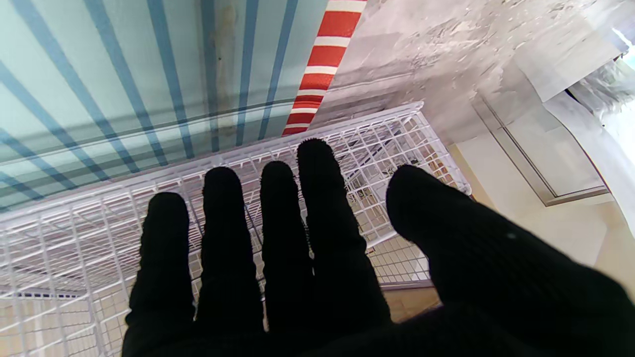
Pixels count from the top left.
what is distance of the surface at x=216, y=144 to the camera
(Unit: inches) Roughly 7.5 inches.
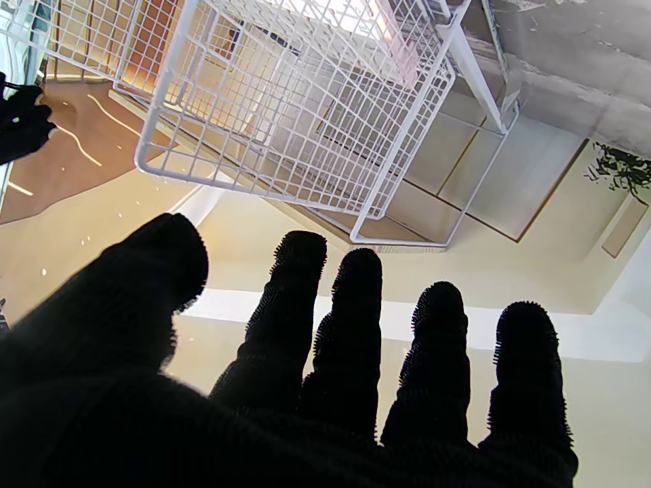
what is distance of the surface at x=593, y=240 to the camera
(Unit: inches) Roughly 16.1 inches.
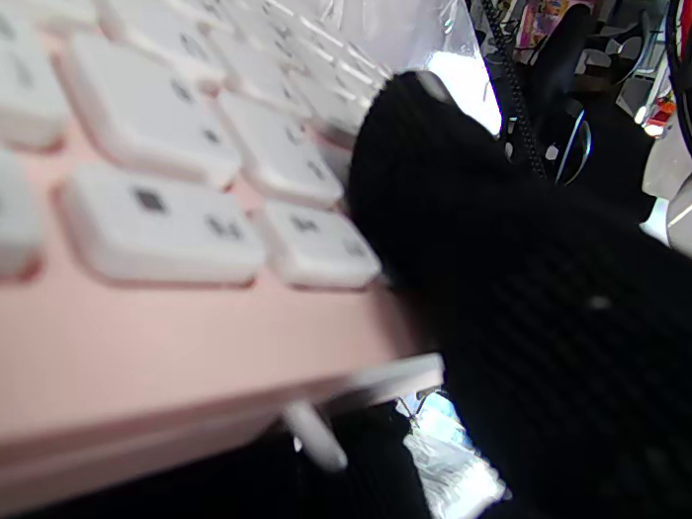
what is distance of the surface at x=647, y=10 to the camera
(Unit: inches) Roughly 61.3 inches.
